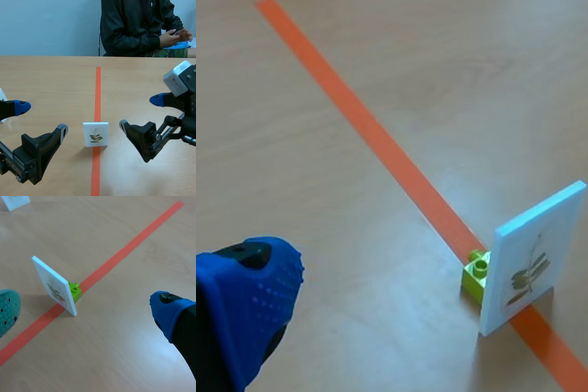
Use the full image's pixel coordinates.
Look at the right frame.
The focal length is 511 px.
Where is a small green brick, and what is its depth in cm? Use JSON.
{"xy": [476, 274], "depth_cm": 30.4}
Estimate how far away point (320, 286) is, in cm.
30.5
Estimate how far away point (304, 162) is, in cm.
35.9
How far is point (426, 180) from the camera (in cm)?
35.9
